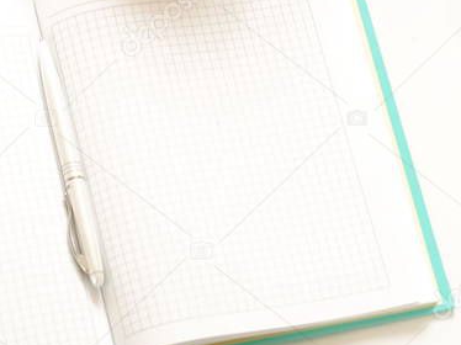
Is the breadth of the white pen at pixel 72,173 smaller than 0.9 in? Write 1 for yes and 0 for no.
1
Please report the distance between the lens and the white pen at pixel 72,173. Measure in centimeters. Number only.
81.3
